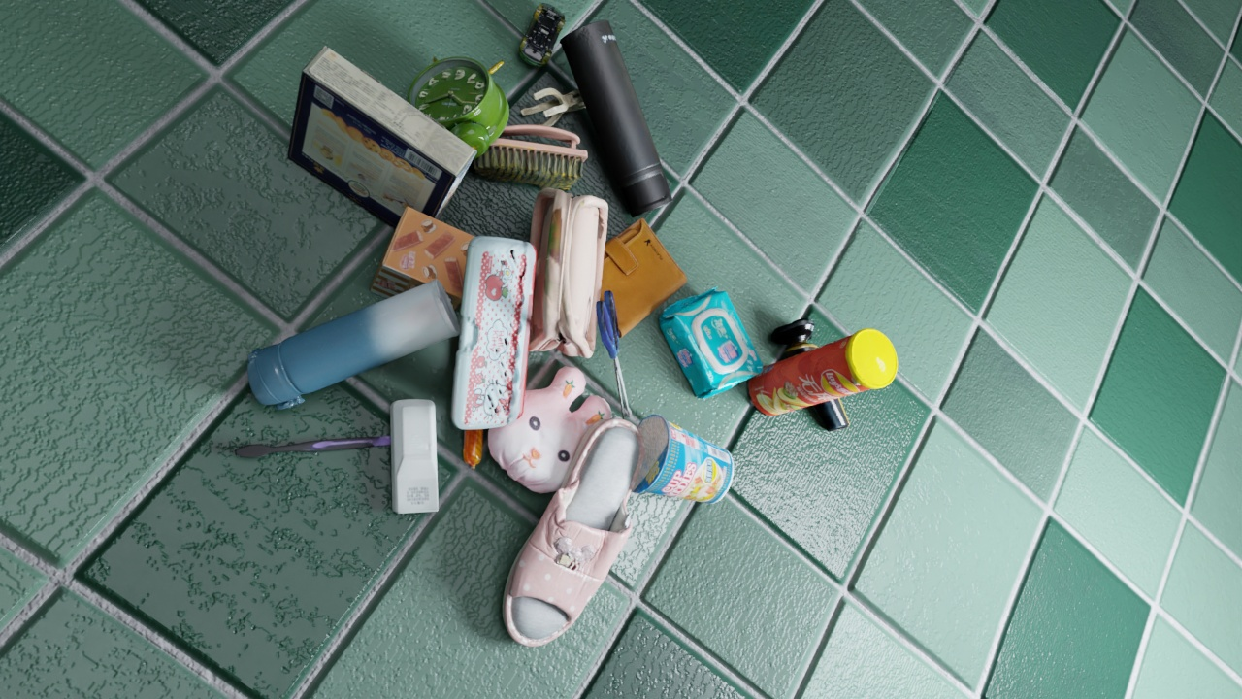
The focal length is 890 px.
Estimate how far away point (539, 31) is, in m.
1.156
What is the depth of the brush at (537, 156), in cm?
111.0
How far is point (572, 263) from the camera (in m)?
0.939
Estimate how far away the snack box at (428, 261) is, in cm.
100.7
